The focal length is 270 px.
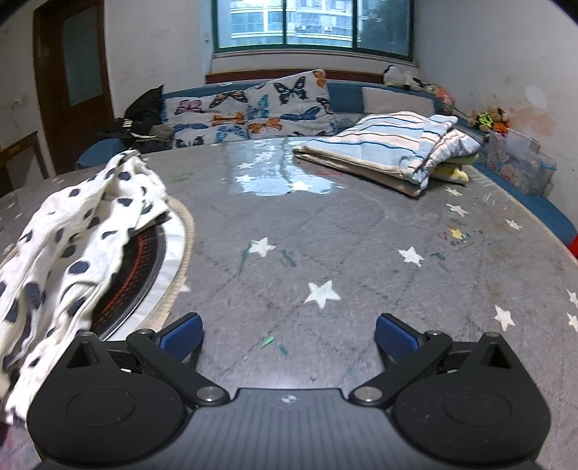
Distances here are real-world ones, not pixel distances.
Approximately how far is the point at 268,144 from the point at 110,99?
84.40 inches

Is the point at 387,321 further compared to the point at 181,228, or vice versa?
the point at 181,228

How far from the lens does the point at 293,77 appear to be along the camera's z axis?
157.9 centimetres

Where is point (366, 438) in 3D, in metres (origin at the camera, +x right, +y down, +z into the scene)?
(0.016, 0.038, 0.043)

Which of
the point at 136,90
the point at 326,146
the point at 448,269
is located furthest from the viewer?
the point at 136,90

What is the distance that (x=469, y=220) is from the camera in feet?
0.860

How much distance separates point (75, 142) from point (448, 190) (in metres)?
2.982

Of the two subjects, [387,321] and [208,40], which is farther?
[208,40]

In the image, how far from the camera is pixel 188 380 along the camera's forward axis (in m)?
0.062

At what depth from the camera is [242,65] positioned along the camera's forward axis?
2052mm

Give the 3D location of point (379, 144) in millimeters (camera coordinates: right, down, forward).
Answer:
(120, -140, 323)

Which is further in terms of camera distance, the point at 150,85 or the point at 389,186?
the point at 150,85

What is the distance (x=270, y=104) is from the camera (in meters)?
1.633

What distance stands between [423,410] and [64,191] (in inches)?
16.94

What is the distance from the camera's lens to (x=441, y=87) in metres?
1.816

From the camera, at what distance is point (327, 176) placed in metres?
0.337

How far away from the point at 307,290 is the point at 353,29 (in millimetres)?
3057

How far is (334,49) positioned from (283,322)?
2.944 metres

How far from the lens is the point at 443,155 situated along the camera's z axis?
0.295 meters

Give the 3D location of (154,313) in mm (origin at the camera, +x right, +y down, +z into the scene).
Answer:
(-94, 44, 167)

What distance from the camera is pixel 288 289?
0.610ft

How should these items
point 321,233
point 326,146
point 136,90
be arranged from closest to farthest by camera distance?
point 321,233
point 326,146
point 136,90

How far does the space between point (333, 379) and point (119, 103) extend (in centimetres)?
246.6
